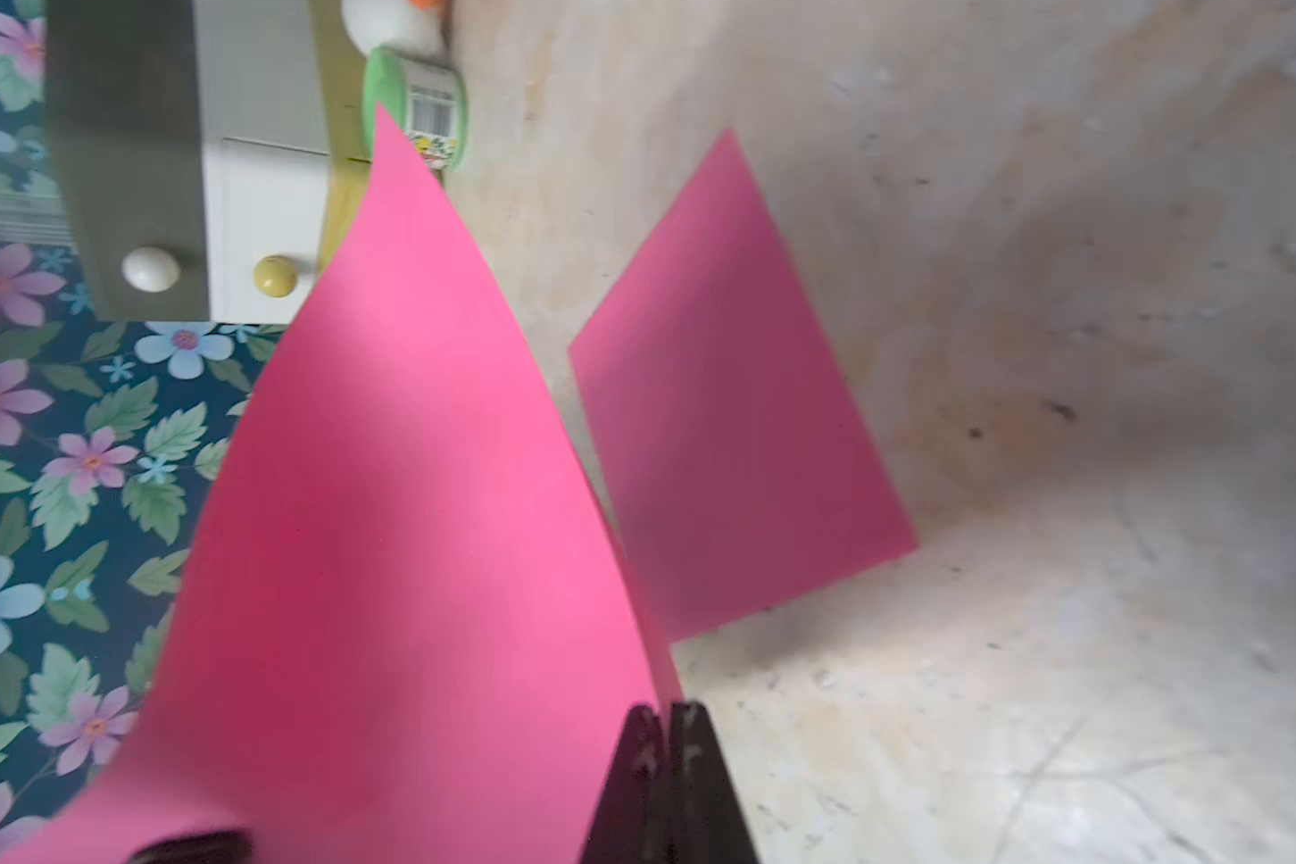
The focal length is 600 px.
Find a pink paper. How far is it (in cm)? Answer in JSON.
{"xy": [757, 506], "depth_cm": 20.9}
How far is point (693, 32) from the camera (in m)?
0.225
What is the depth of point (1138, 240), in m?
0.121
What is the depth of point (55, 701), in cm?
56.0
